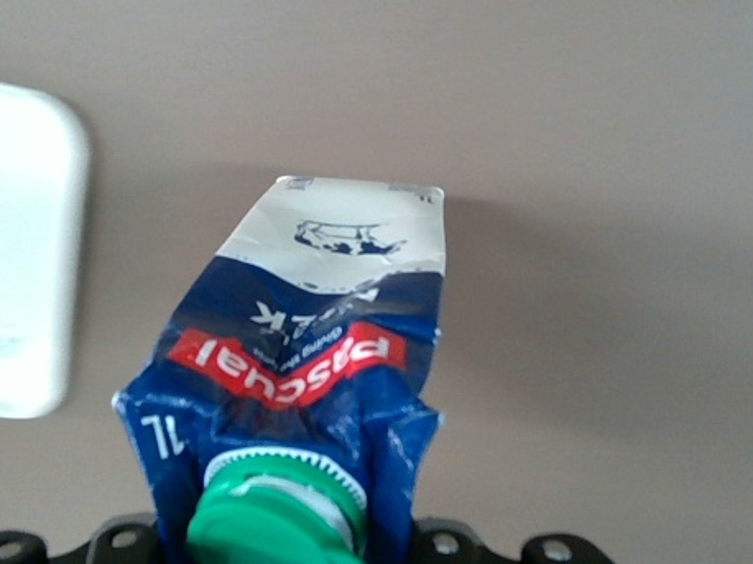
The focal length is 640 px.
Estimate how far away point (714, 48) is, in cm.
32.5
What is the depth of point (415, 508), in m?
0.13
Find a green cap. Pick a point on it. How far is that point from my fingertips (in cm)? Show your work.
Where the fingertips would meet: pixel (296, 490), depth ~ 16.4 cm
Green cap: pixel (280, 556), depth ~ 11.1 cm
Forward = object depth - fingertip depth = 11.1 - 16.4 = -5.3 cm
Right of the fingertips ~ 0.1 cm
Down from the fingertips ~ -0.7 cm
Total distance = sqrt(forward**2 + right**2 + down**2) = sqrt((-5.3)**2 + 0.1**2 + (-0.7)**2) = 5.3 cm
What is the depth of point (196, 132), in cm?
36.4
